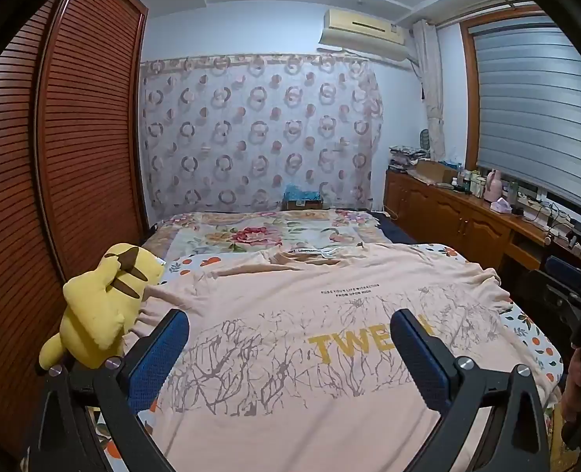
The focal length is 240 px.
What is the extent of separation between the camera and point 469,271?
405 millimetres

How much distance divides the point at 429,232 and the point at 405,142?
1063 millimetres

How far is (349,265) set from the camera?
451 millimetres

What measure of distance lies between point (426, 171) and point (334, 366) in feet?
6.454

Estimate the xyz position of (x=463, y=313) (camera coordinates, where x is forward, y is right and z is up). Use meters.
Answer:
(0.300, 0.277, -0.121)

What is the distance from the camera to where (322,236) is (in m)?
1.289

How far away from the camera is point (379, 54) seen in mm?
1704

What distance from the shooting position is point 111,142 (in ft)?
2.796

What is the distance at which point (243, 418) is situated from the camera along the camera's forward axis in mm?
181

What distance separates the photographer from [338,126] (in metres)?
2.045

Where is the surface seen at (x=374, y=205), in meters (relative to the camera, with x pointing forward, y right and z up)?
(2.380, 0.866, 0.319)

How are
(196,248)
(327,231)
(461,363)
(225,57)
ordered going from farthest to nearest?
(225,57)
(327,231)
(196,248)
(461,363)

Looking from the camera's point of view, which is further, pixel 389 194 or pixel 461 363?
pixel 389 194

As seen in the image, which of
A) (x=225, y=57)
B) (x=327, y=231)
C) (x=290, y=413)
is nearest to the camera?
(x=290, y=413)

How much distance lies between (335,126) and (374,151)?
462 millimetres

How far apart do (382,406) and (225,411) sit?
15.9 centimetres

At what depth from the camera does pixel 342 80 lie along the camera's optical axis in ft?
6.168

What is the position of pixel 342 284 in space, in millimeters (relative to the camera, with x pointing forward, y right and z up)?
(395, 88, -81)

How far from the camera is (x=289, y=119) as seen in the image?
1.985m

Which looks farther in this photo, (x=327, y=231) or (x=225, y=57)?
(x=225, y=57)

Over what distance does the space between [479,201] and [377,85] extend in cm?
145.7

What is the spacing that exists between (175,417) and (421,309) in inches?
14.10

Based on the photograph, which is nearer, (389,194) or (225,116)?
(225,116)
